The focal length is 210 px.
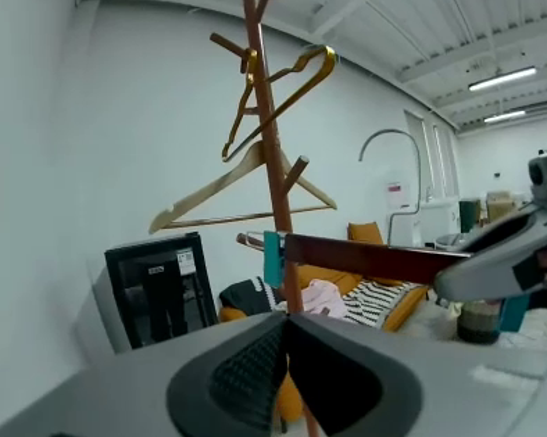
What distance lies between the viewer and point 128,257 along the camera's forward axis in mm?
719

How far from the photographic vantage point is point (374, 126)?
7.757 feet

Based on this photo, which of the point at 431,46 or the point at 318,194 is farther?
the point at 431,46

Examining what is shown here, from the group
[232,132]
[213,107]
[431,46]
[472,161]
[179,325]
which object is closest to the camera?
[232,132]

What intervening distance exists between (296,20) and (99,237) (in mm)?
2388

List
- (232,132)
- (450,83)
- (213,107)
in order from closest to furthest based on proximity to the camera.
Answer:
(232,132) → (213,107) → (450,83)

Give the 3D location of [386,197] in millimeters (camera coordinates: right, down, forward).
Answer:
(1395, -251, 2374)

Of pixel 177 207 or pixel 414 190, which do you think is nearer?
pixel 177 207

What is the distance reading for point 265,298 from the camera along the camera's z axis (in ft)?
4.479

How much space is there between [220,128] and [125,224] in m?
0.851

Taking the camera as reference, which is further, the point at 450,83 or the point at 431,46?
the point at 450,83

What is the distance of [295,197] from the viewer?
1.647 m

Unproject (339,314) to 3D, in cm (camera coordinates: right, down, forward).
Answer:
(39.7, 58.7, 118.0)

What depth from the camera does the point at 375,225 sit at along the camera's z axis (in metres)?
2.033

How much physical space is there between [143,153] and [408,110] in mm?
4099

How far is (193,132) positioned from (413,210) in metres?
2.395

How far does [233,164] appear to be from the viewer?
1384 mm

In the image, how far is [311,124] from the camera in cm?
178.9

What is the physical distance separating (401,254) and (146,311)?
3.006 ft

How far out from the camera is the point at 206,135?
4.221 ft

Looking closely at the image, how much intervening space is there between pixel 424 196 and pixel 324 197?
3.621m

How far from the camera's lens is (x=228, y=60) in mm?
1370

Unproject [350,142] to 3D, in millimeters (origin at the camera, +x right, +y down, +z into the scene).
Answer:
(824, -818, 2073)
